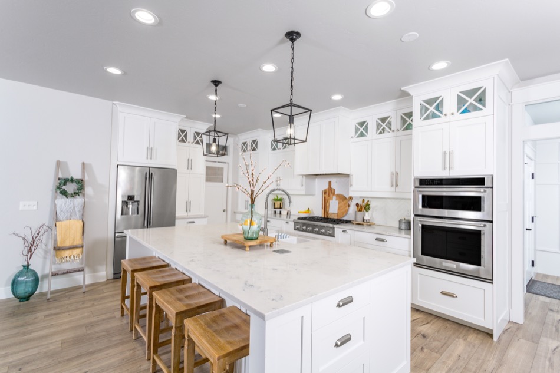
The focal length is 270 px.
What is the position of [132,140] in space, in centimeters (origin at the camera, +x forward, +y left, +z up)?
(427, 229, 72)

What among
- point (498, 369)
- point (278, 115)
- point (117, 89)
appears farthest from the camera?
point (278, 115)

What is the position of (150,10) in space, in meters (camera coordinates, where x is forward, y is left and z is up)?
(1.93, 0.92, 1.24)

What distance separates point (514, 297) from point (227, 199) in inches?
196

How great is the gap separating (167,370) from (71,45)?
2.79 m

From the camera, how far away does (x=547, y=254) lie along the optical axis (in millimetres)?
4473

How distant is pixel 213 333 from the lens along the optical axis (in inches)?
55.7

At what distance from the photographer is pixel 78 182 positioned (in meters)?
3.72

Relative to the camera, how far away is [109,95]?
149 inches

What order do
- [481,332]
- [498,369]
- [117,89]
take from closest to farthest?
[498,369]
[481,332]
[117,89]

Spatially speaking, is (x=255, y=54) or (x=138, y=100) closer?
(x=255, y=54)

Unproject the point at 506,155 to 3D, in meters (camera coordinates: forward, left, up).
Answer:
(2.92, -2.42, 0.33)

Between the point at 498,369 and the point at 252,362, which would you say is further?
the point at 498,369

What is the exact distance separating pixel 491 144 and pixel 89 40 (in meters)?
3.76

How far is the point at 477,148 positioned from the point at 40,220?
17.1ft

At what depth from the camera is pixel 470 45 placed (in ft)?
7.48

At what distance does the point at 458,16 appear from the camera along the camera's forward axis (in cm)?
190

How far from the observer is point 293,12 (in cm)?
192

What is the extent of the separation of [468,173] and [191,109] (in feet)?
12.6

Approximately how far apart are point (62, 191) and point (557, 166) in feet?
24.0

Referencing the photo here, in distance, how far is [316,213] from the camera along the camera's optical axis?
16.5 ft

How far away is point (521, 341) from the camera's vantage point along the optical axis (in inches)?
102

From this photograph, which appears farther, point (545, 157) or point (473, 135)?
point (545, 157)
